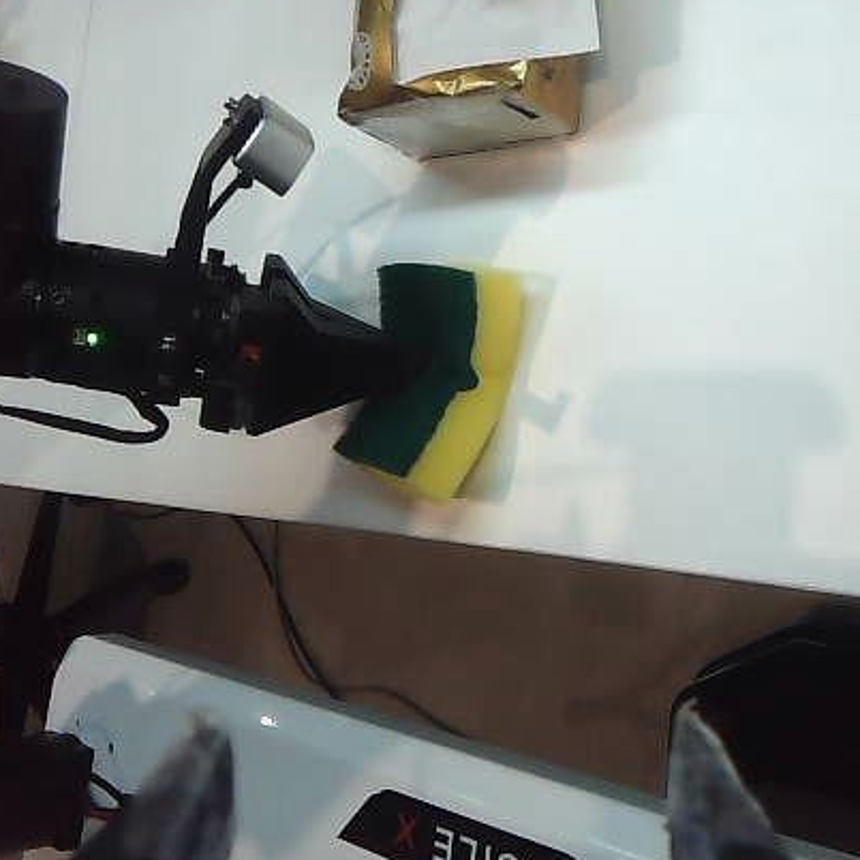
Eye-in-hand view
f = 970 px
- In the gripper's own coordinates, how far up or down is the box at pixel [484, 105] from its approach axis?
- The TCP, moving up or down in the end effector's frame to center on the box at pixel [484, 105], needs to go 4.0 centimeters down.
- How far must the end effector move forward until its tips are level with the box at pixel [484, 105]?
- Looks like 32.4 centimeters.
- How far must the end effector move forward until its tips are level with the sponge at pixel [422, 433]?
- Looks like 27.2 centimeters.
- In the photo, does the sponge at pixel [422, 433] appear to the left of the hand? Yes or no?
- yes
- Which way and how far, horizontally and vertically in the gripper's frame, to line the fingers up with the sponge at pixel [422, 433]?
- Move 5.0 centimeters to the left and 16.6 centimeters down.
